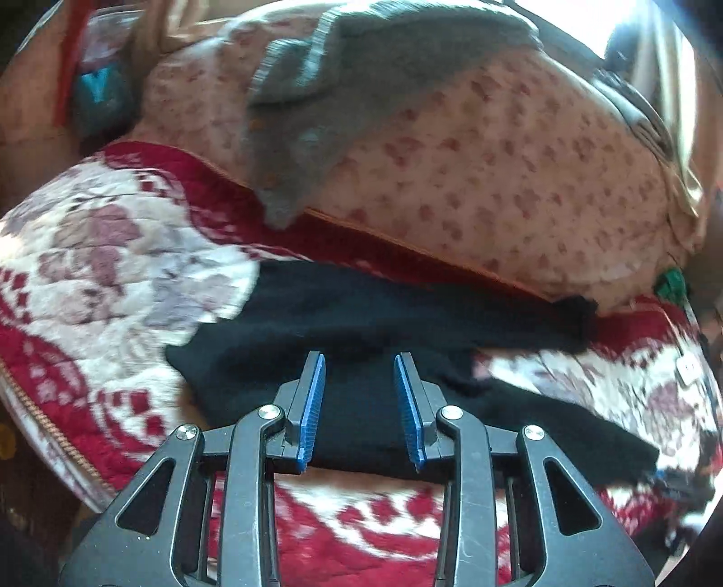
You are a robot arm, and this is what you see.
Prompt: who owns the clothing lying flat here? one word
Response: Unknown

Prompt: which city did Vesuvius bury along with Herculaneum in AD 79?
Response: It buried Pompeii.

Prompt: For this image, is the camera closer to the grey garment at (316, 90) or not, when compared with the point at (570, 292)?
Response: Yep

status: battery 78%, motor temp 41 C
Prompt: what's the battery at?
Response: 78%

Prompt: camera to the point at (162, 211) distance pls
I need it in cm.
Response: Somewhere near 34.9 centimeters.

Prompt: What distance separates the point at (436, 207) from the camera in cm?
Response: That's 45.2 centimeters.

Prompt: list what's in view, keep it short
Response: Black pants, floral cover, patterned sofa back, grey cloth, gripper jaws

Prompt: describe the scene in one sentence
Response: A gripper with blue-padded jaws is held over black pants laid on a red and white floral cover, with a patterned sofa back and a draped grey cloth behind.

